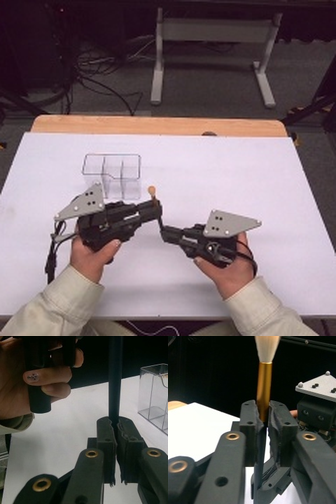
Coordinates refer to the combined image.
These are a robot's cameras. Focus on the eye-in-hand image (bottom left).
Q: Estimate the distance from the camera to the table at column 67, row 430.
[A] 32 centimetres [B] 7 centimetres [C] 15 centimetres
A: A
Q: Estimate the distance from the camera to the spot at column 64, row 374.
[A] 17 centimetres [B] 8 centimetres [C] 4 centimetres
A: A
Q: Estimate the distance from the camera to the spot at column 155, row 392.
[A] 26 centimetres [B] 18 centimetres
A: A
